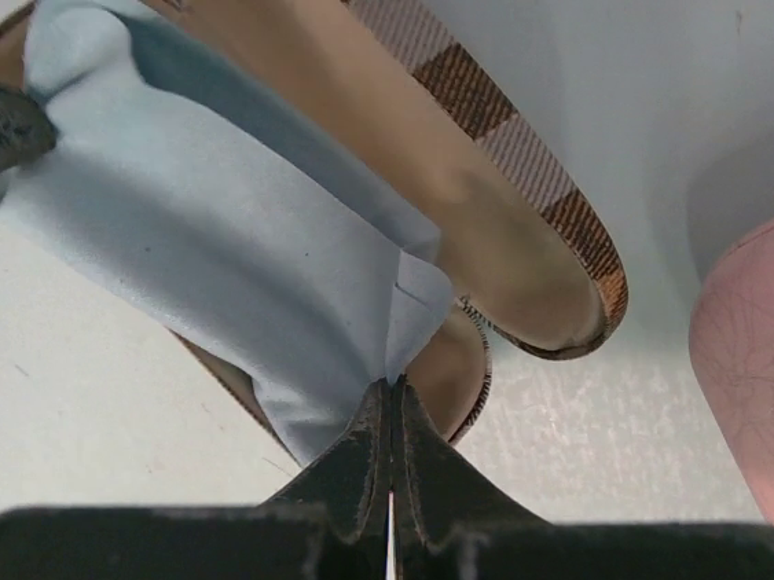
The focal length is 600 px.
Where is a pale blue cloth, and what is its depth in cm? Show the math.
Location: (197, 198)
Edge pixels: (26, 65), (403, 371)
Size in the image = √((403 − 26)² + (371 − 65)²) = 486 px
Real size ≈ 11.1 cm
Depth = focal length × real size ÷ size in the image = 600 × 11.1 ÷ 486 = 13.7 cm
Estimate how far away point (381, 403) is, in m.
0.128
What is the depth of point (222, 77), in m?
0.140
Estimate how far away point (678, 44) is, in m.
0.128
